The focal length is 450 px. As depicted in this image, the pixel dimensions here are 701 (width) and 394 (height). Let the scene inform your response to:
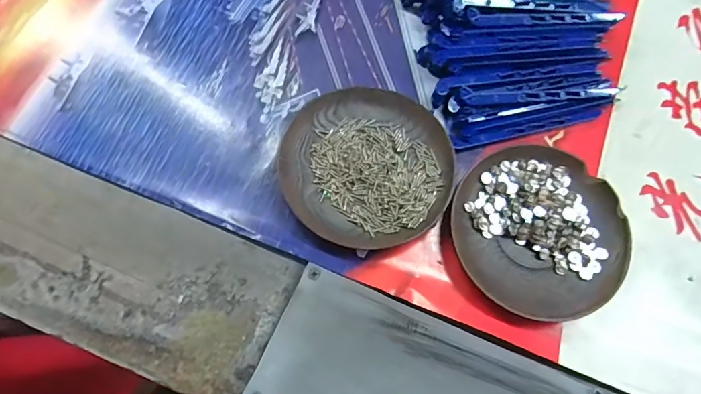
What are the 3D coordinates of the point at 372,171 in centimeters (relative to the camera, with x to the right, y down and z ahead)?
(1.5, -1.8, 31.0)

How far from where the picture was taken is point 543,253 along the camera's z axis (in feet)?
0.974

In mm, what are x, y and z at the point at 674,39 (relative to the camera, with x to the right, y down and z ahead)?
(263, -128, 365)

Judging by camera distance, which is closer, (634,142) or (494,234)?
(494,234)

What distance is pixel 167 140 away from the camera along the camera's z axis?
318mm

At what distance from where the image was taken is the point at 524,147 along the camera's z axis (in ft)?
1.040

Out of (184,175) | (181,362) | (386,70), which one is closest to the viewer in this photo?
(181,362)

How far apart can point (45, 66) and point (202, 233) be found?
0.179m

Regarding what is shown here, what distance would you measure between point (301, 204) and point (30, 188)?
18.6cm

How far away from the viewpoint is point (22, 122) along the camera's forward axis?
0.317 meters

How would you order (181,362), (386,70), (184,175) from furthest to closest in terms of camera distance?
(386,70) > (184,175) > (181,362)

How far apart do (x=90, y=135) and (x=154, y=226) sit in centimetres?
8.4

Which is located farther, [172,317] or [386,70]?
[386,70]

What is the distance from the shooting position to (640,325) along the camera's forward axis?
28.9 cm

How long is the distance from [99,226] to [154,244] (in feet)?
0.129

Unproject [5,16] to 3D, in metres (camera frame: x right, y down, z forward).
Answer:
(-0.267, -0.140, 0.347)

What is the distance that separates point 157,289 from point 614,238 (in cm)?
29.9

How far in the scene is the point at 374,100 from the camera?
1.069ft

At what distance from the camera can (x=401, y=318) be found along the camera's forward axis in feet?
0.916

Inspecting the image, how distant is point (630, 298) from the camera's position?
0.296 meters

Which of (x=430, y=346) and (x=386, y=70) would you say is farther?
(x=386, y=70)

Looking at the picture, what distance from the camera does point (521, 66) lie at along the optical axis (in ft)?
1.082

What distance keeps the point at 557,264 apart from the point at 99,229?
30.3cm
